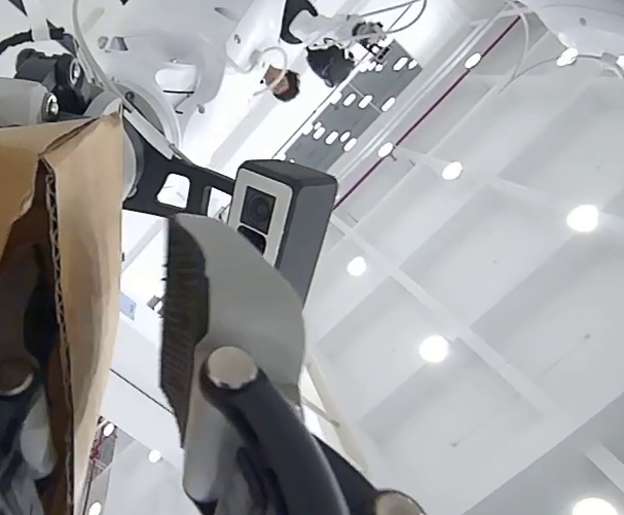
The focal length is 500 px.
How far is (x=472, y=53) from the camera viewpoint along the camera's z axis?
840.2cm

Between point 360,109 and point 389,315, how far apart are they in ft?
11.374

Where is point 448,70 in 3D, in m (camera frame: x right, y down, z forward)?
(1.983, -2.827, 8.411)

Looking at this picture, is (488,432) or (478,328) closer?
(488,432)

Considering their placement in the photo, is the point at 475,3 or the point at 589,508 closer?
the point at 589,508

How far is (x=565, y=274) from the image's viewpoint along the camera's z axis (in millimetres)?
6104

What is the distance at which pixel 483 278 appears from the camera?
6586 millimetres

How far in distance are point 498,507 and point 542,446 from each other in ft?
2.226

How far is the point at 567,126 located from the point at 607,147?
2.134 feet

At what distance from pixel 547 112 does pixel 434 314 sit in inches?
121.59

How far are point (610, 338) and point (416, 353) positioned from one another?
189.0 centimetres

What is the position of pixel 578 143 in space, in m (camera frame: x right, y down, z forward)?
(3.066, -1.335, 6.909)

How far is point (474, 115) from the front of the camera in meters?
8.196

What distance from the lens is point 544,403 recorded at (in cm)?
529.9

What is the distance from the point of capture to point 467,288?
6635mm

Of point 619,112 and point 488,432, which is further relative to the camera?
point 619,112

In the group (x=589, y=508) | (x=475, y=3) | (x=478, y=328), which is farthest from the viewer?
(x=475, y=3)

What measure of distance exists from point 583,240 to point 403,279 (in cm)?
200.5

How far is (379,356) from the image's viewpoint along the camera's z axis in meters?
6.710

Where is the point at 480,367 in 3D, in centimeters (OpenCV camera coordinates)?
(170.4, 120.2, 594.6)

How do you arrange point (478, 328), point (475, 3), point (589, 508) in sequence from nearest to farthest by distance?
point (589, 508) < point (478, 328) < point (475, 3)

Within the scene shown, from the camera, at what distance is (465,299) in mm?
6560

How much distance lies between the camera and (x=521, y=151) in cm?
727.8
